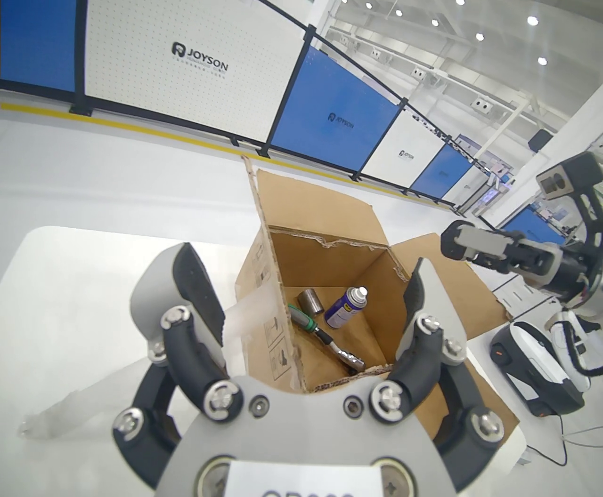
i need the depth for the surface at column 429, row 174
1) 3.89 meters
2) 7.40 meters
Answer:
1) 3.89 meters
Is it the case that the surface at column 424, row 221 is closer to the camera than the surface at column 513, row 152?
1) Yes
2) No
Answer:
1) Yes
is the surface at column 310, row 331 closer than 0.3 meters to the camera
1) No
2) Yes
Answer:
1) No
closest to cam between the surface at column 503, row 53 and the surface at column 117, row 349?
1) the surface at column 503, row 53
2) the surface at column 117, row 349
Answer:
2) the surface at column 117, row 349
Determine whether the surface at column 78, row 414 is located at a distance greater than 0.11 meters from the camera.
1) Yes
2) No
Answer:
1) Yes
